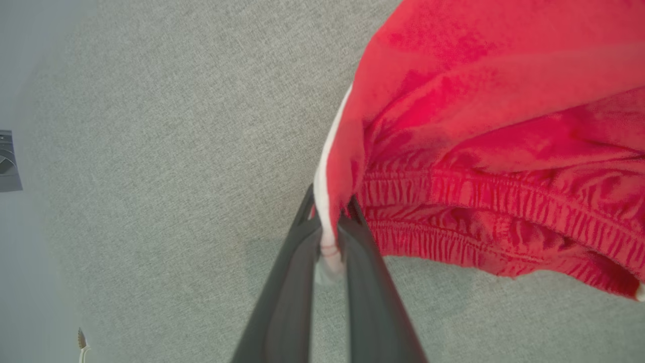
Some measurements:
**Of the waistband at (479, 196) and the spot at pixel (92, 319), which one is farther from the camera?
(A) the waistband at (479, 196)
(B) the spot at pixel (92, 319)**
B

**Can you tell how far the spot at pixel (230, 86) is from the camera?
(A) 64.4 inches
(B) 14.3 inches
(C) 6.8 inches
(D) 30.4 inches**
C

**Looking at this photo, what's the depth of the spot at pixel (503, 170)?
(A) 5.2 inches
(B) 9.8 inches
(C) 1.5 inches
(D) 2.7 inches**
A

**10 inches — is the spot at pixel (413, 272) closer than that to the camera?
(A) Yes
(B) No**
A

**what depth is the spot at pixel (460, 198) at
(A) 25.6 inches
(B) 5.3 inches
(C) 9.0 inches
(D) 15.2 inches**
B

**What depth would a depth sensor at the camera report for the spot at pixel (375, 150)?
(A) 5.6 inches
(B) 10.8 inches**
A

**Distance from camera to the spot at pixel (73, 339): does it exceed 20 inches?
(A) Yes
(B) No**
B

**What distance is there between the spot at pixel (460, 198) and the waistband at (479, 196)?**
0.4 inches

